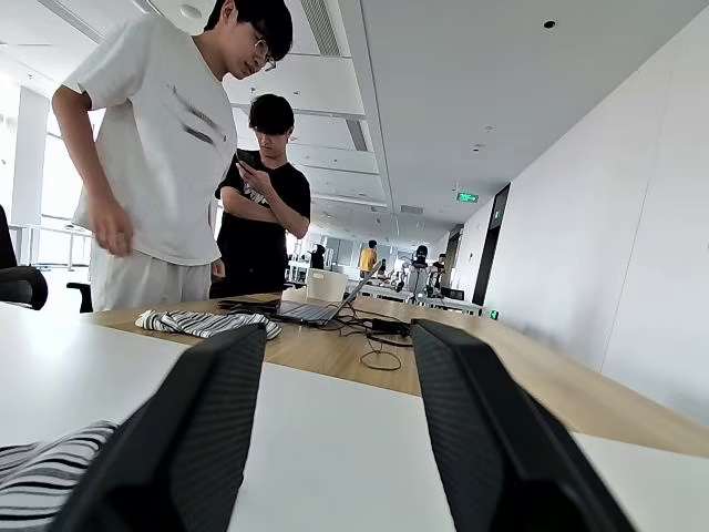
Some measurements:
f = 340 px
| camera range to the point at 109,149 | 808 mm |
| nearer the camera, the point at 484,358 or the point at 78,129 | the point at 484,358 |
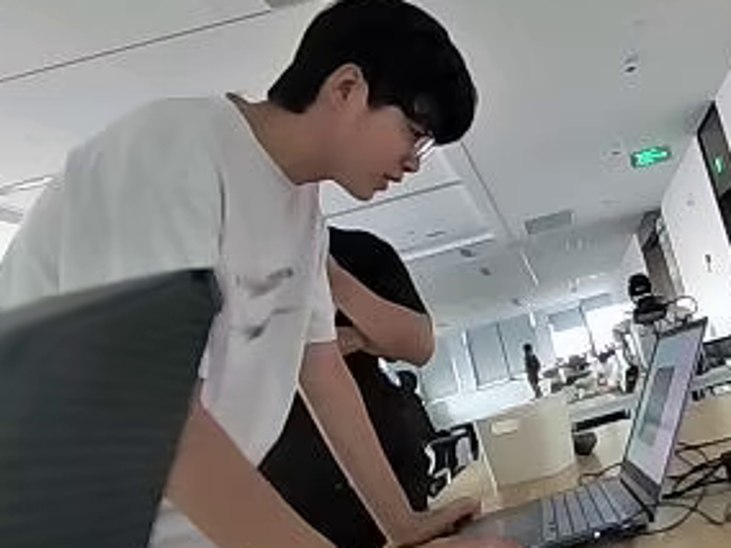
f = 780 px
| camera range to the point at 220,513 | 739 mm |
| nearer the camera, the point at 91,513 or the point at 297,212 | the point at 91,513 |
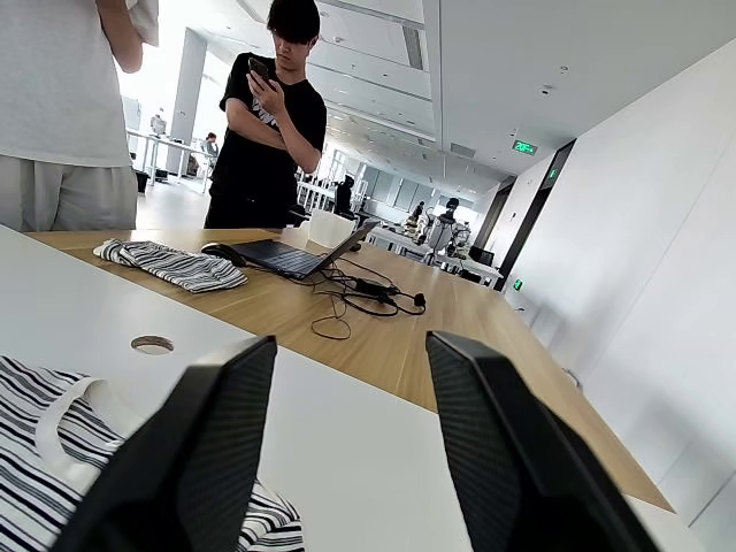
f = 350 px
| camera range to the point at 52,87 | 693 mm |
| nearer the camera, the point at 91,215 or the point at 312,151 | the point at 91,215 |
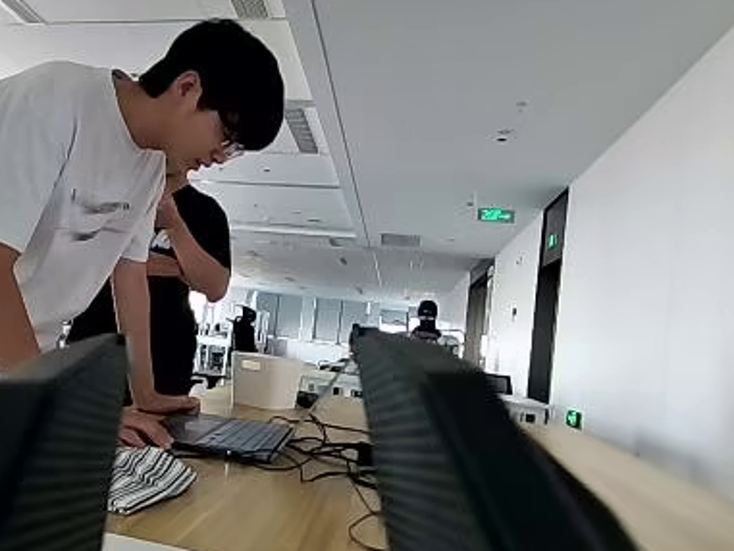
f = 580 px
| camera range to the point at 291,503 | 641 mm |
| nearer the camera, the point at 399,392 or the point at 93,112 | the point at 399,392 |
